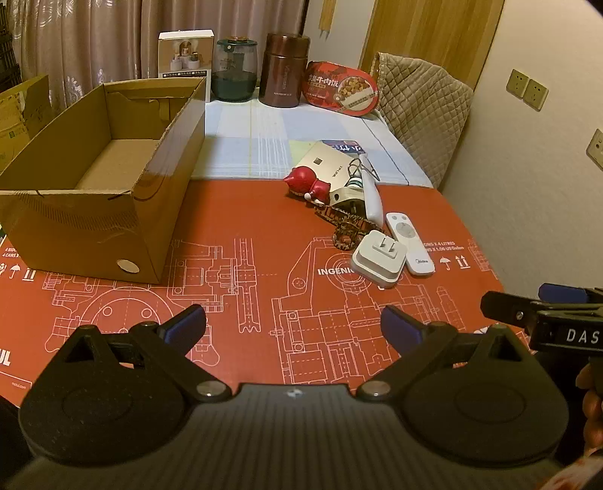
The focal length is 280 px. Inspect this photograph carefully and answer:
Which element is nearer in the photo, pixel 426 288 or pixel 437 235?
pixel 426 288

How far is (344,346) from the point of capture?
273 mm

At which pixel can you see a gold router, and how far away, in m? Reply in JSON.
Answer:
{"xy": [326, 164], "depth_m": 0.464}

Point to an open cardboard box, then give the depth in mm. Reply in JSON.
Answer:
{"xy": [113, 166], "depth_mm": 413}

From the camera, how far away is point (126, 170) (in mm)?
410

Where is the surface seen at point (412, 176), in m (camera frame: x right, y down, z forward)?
(0.245, -0.131, 0.539)

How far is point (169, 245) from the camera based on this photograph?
31.9cm

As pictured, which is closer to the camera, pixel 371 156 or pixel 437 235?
pixel 437 235

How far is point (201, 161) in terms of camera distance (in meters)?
0.458

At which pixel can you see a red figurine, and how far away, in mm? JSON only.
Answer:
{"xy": [307, 183], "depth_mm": 407}

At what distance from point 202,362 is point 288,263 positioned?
0.156 meters

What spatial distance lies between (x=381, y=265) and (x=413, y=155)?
750 millimetres

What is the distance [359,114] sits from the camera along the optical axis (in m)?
0.693

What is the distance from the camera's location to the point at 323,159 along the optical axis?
0.468m

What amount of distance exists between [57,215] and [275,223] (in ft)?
0.901

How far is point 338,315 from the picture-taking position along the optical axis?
0.298m

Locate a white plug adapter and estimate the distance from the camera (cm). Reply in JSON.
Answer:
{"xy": [379, 258], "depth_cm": 32.9}

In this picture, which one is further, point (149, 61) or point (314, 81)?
point (149, 61)

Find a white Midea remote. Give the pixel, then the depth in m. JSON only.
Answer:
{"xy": [409, 241], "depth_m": 0.377}

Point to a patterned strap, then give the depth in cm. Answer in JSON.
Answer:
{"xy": [349, 226], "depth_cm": 38.6}

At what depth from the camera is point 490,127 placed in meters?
0.788

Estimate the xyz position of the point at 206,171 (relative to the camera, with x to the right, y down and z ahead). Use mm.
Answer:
(-145, -112, 439)

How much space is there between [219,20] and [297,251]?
1454 mm
